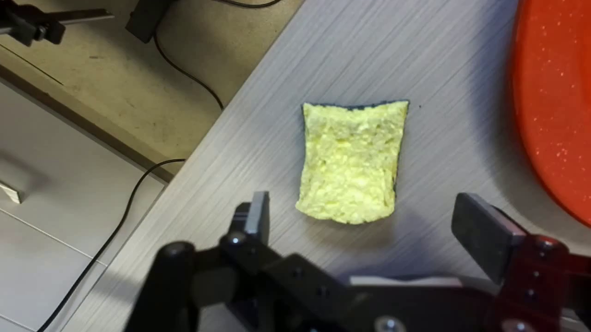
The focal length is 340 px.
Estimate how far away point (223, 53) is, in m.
1.121
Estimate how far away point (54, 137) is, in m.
1.040
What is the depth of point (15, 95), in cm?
105.6
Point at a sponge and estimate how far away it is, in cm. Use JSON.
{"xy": [353, 134], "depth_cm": 16.7}
